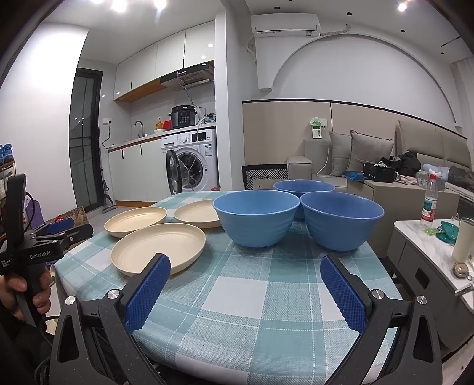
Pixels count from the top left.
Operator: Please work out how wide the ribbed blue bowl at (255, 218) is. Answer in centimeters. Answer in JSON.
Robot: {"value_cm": 12.6}
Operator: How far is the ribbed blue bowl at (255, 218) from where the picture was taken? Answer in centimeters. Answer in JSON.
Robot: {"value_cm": 27.8}
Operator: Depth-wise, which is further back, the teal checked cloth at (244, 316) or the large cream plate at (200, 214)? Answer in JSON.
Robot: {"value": "large cream plate"}
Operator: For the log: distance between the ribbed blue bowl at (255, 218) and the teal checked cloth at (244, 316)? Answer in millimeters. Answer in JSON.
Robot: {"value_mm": 144}
